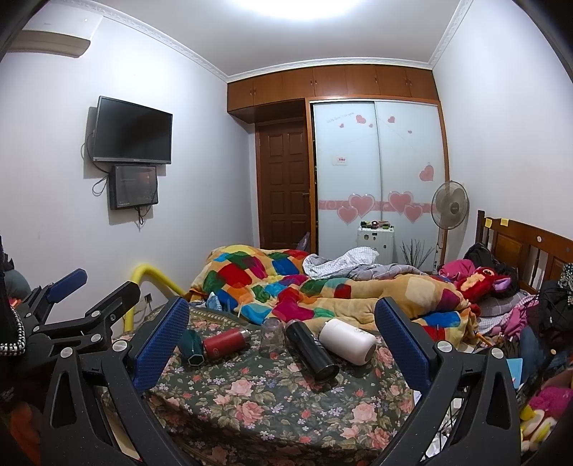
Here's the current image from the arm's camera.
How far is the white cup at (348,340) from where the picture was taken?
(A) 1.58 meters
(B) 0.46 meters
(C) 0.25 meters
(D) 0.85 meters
(B)
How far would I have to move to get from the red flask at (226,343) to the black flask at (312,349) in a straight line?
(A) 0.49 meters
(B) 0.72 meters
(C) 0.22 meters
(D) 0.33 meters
(C)
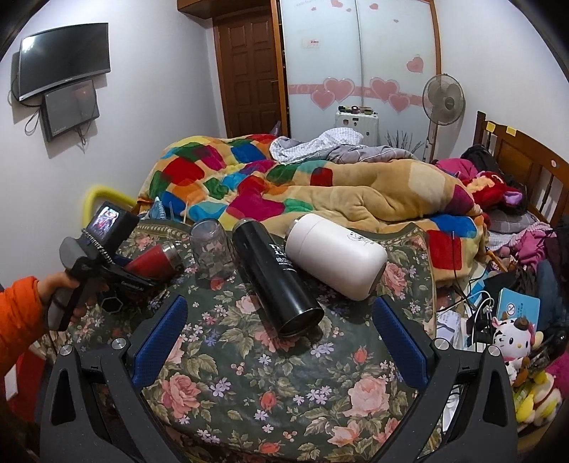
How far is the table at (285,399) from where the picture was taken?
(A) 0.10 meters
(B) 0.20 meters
(B)
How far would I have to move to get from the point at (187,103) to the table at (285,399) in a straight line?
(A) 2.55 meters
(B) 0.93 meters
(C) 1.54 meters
(A)
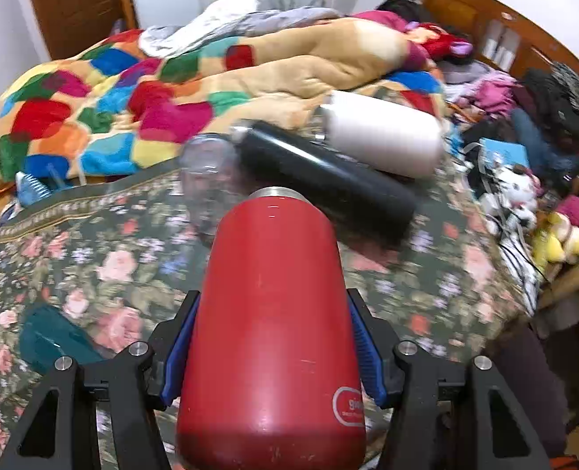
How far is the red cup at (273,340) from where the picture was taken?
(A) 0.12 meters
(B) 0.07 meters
(B)
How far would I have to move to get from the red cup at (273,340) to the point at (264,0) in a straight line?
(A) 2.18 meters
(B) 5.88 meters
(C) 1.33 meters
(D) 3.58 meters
(A)
